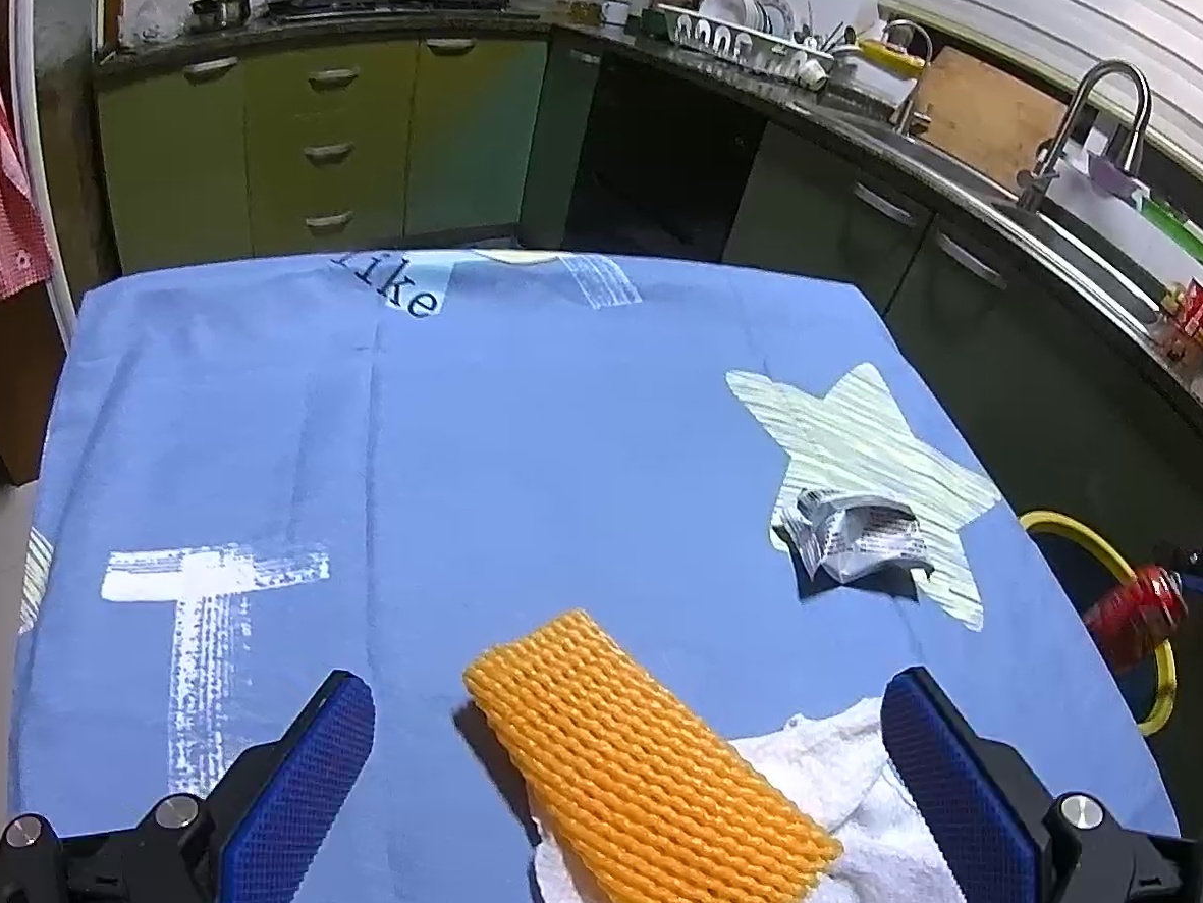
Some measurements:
Q: Range to the white paper towel at (x=888, y=895) (centimeters)? No need to be exact. Reply in plain English.
A: I'd say 20 centimeters.
Q: How wide is the silver wrapper, for grasping purposes (centimeters)? No need to be exact. Reply in plain English.
A: About 4 centimeters across.
Q: Estimate the distance that separates the white paper towel at (x=888, y=895) and the silver wrapper at (x=855, y=536). I need it in centimeters. No need to be exact. Reply in plain English.
A: Somewhere around 18 centimeters.
